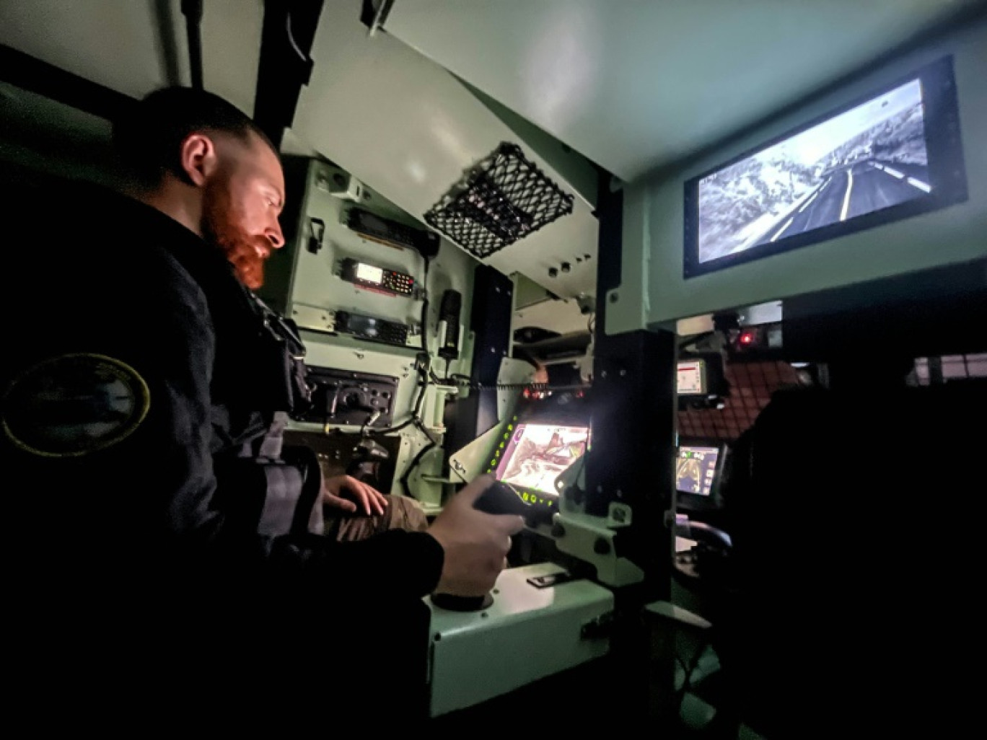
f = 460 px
how far away is the black screen bezel at <939, 174> from the camera in this shot
(A) 31.0 inches
(B) 72.7 inches
(C) 47.5 inches
(D) 20.2 inches
=> D
Estimate how far from the lens the control grip is.
(A) 36.9 inches
(B) 23.7 inches
(C) 15.3 inches
=> B
Pixel <94, 335> or the black mesh storage net, which one's closer?
(A) the black mesh storage net
(B) pixel <94, 335>
=> B
Depth of pixel <154, 3> from the viewer?
(A) 30.9 inches
(B) 3.1 inches
(C) 6.7 inches
(D) 14.4 inches
=> A
Distance, the control grip at <501, 500> to the wide display screen at <832, 176>?
(A) 9.8 inches
(B) 15.1 inches
(C) 23.4 inches
=> C
Tell me: the wide display screen at <832, 176> or pixel <416, 248>, which is nearer the camera?
(A) the wide display screen at <832, 176>
(B) pixel <416, 248>
=> A
i need the depth for pixel <743, 222>
(A) 26.1 inches
(B) 12.5 inches
(C) 54.2 inches
(D) 6.0 inches
=> A
Estimate the distance that separates the black screen bezel at <939, 174> and the black mesh storage net at <498, 203>.
(A) 58.9 inches
(B) 27.7 inches
=> B
